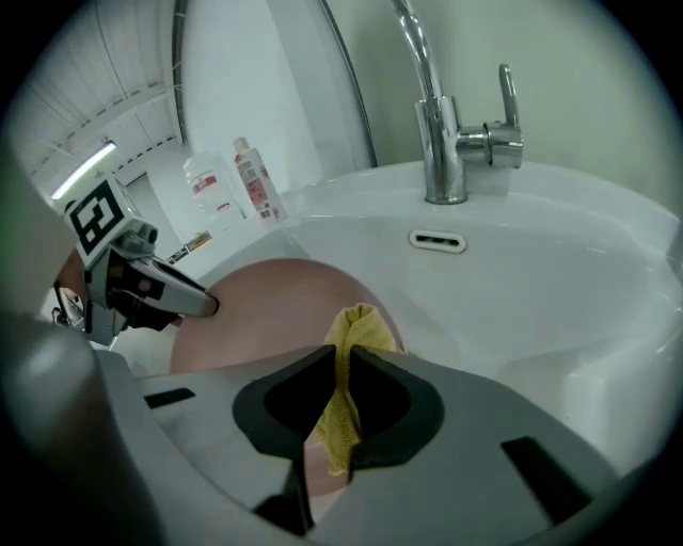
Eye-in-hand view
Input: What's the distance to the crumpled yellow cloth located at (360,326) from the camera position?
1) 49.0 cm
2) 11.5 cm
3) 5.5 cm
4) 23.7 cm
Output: 2) 11.5 cm
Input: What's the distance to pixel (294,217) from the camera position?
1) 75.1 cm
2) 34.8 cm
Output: 2) 34.8 cm
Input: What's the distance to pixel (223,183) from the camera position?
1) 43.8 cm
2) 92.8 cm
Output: 2) 92.8 cm
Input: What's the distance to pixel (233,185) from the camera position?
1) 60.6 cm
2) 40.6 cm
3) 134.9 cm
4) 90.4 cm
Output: 4) 90.4 cm
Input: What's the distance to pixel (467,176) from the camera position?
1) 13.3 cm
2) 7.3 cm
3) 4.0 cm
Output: 1) 13.3 cm
